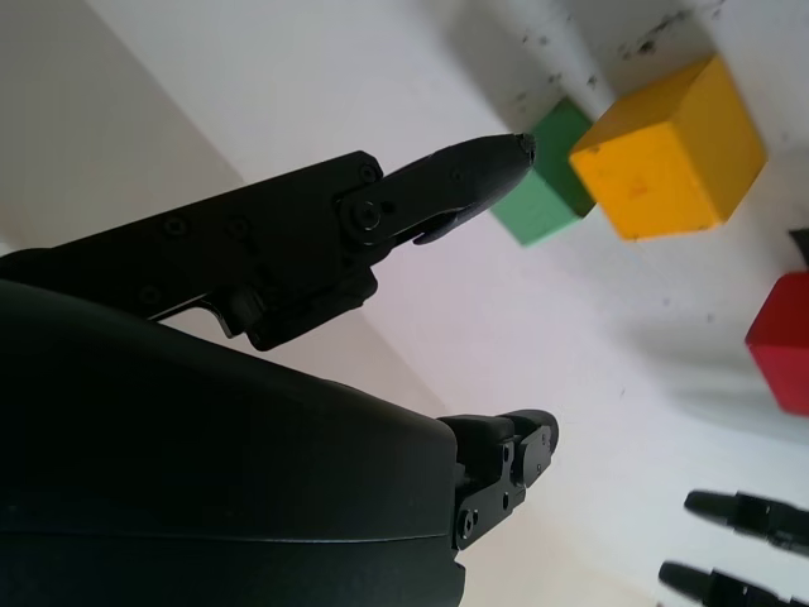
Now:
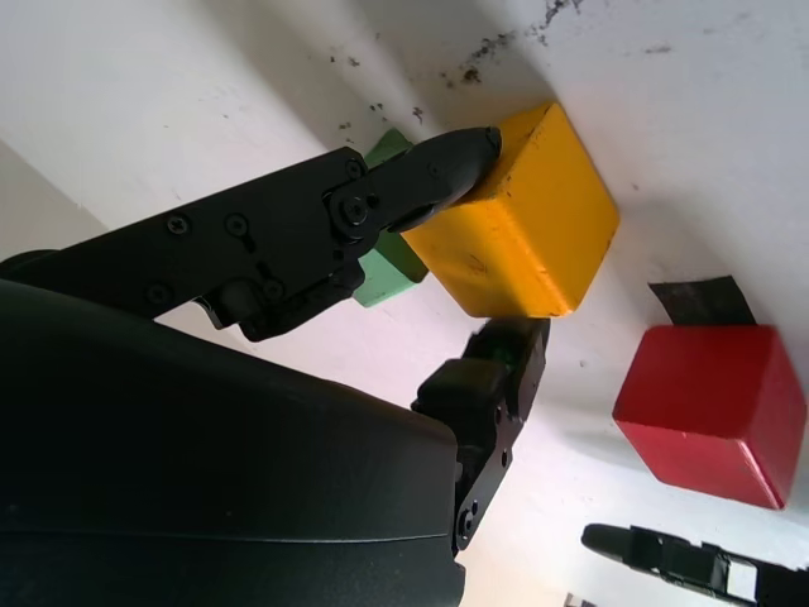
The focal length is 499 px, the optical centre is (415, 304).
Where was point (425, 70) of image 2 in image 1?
[606, 44]
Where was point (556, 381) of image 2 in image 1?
[681, 336]
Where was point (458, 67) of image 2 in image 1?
[636, 40]
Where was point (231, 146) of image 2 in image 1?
[410, 118]
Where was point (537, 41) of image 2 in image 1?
[712, 15]
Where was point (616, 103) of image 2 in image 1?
[776, 62]
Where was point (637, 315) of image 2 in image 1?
[772, 261]
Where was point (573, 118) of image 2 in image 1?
[734, 78]
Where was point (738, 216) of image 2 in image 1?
out of view
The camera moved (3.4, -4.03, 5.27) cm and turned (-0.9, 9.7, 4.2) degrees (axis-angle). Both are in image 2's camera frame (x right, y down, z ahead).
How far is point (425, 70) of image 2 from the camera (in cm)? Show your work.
Match in image 1: (606, 44)
Lens distortion: small
With the camera's turn undone = (606, 44) rotated by (0.9, -9.7, -4.2) degrees = (497, 36)
Disparity in x = 497 - 425 = 72 px
Pixels from centre = 497 - 415 = 82 px
Depth = (focal length * move right - pixels from centre * move ahead) / disparity = (499 * 3.4 - 82 * 5.27) / 72 = (1696.6 - 432.14) / 72 = 1264.46 / 72 = 17.6 cm
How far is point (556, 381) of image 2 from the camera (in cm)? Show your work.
Match in image 1: (681, 336)
Lens distortion: small
With the camera's turn undone = (681, 336) rotated by (0.9, -9.7, -4.2) degrees = (582, 311)
Disparity in y = 311 - 381 = -70 px
Pixels from centre = 311 - 304 = 7 px
Depth = (focal length * move down - pixels from centre * move ahead) / disparity = (499 * (-4.03) - 7 * 5.27) / (-70) = (-2010.97 - 36.89) / (-70) = -2047.86 / (-70) = 29.3 cm
